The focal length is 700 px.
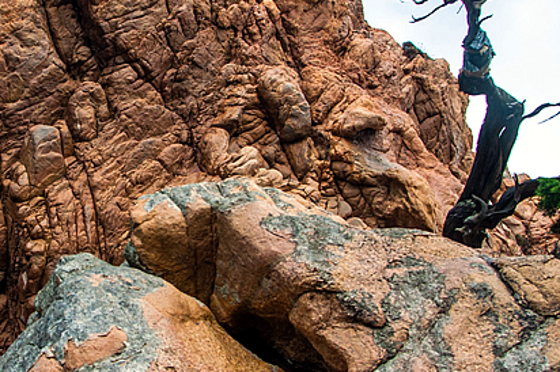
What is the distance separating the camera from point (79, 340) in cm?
909

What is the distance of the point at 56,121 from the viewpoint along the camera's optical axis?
20422 mm

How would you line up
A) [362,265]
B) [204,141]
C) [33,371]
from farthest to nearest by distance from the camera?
1. [204,141]
2. [362,265]
3. [33,371]

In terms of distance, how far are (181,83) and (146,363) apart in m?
13.1

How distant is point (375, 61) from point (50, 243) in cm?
1166

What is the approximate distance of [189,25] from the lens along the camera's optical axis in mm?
21323

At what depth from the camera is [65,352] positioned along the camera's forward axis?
895 cm

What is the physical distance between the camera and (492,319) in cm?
989

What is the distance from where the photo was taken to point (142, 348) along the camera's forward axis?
9179 millimetres

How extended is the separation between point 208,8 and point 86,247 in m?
8.31

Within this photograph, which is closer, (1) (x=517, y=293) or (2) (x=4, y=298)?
(1) (x=517, y=293)

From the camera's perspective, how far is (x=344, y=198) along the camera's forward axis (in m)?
19.5

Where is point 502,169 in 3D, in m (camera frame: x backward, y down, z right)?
(-16.93, -0.42, 4.96)

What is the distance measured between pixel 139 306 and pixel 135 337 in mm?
664

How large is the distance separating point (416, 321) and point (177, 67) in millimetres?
13285

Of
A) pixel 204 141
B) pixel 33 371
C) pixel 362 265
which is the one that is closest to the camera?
pixel 33 371

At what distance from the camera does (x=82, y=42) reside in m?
21.4

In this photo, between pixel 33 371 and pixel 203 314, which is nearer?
pixel 33 371

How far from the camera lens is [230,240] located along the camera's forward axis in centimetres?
1099

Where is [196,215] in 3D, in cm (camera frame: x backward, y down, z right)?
(-1137, 47, -138)

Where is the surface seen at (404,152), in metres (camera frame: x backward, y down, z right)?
(-21.24, -1.00, 3.54)

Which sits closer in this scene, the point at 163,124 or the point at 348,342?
the point at 348,342

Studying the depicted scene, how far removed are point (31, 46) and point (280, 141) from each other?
26.7ft
